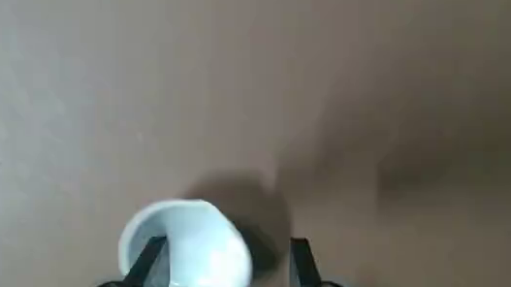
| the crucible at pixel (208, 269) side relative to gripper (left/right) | Left. |
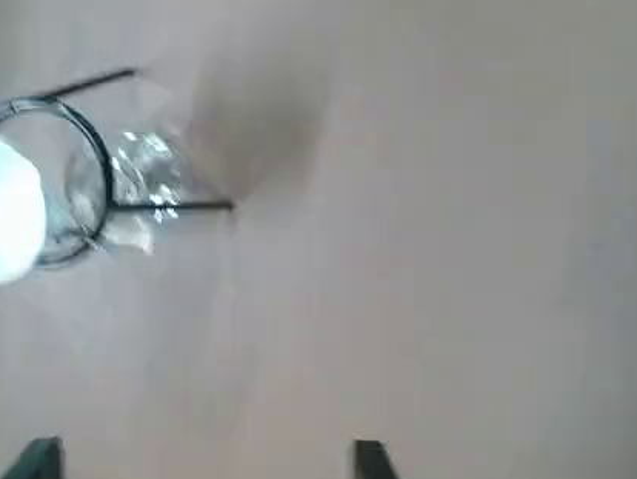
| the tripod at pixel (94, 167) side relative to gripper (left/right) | Left. |
